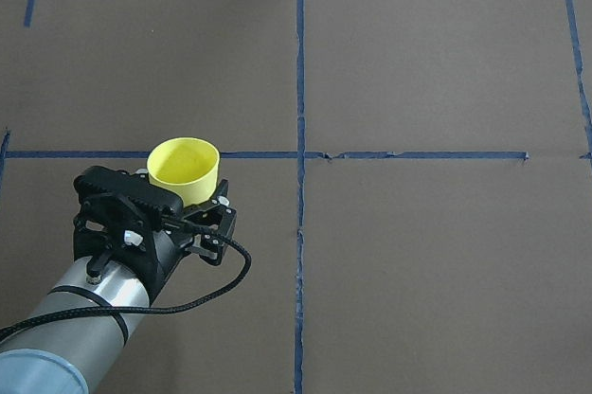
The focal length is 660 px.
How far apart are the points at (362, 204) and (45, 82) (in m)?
0.48
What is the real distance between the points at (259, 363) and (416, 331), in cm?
19.6
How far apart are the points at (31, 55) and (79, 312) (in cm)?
58.5
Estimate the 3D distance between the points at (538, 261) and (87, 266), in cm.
56.4
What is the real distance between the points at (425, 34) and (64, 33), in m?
0.53
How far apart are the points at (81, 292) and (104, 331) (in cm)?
3.7
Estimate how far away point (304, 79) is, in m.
0.94
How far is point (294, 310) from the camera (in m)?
0.82
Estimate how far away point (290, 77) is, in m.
0.94
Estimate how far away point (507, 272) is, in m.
0.84
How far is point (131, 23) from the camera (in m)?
0.97
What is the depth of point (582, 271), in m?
0.84
